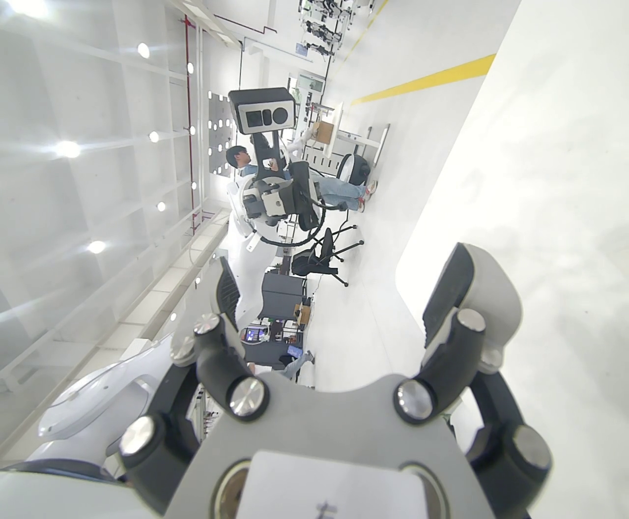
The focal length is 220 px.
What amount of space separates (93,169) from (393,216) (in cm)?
486.4

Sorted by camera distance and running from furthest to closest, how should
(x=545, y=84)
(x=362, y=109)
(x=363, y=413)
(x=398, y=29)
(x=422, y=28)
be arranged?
(x=362, y=109), (x=398, y=29), (x=422, y=28), (x=545, y=84), (x=363, y=413)

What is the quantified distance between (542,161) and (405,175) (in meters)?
1.79

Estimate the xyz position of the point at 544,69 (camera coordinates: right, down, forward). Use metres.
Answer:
(0.268, -0.220, 0.278)

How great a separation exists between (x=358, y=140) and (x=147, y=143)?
463.0 cm

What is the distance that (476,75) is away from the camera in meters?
1.31

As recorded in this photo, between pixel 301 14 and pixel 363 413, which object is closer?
pixel 363 413

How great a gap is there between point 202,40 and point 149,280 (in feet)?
19.89

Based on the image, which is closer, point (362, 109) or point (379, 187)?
point (379, 187)

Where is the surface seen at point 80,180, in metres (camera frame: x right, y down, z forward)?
(-3.975, -0.977, 3.450)

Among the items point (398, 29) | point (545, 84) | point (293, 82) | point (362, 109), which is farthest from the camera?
point (293, 82)

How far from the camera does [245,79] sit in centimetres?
587.9

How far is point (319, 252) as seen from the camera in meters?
2.99

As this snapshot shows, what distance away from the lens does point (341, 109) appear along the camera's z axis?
2.46 metres

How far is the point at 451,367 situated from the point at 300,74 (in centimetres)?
743.6

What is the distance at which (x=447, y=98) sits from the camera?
1.55 metres

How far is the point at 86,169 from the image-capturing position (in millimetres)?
3500

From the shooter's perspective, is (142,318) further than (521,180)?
Yes

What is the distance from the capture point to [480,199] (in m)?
0.33

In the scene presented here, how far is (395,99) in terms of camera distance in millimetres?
2411

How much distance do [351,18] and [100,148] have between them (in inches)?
220.99

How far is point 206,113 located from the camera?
5.83 meters

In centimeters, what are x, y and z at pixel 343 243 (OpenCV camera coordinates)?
(15.8, 1.3, 339.0)
